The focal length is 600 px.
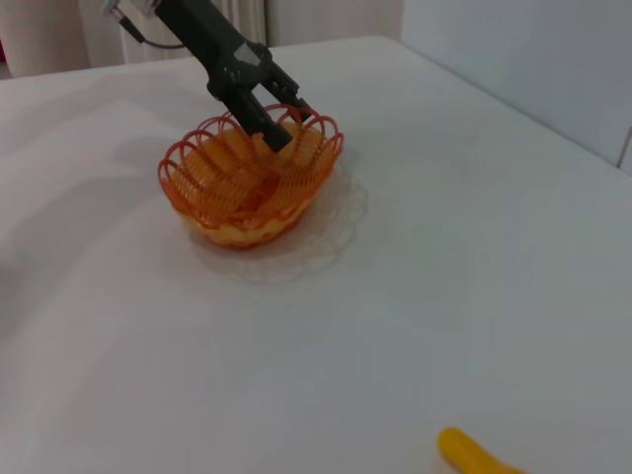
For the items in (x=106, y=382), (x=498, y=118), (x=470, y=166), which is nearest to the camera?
(x=106, y=382)

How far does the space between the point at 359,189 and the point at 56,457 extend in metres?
0.299

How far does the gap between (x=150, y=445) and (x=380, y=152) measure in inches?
13.52

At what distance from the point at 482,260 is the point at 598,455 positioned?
0.156 m

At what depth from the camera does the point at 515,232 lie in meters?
0.445

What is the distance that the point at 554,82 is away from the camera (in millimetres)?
586

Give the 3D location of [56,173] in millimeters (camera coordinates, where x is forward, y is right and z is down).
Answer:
(510, -225, -55)

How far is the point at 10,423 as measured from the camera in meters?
0.301

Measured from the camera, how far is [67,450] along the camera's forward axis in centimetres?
28.8

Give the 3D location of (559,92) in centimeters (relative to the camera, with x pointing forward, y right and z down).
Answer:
(58.2, 22.8, -14.1)

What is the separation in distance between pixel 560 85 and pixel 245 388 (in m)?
0.438

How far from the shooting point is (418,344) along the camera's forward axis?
1.145 ft

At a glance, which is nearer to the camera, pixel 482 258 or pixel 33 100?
pixel 482 258

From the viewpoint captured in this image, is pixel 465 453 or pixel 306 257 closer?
pixel 465 453

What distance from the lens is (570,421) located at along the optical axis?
306 millimetres

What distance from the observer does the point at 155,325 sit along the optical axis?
1.177 ft

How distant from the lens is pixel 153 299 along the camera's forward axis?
1.242 feet

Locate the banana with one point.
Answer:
(473, 453)
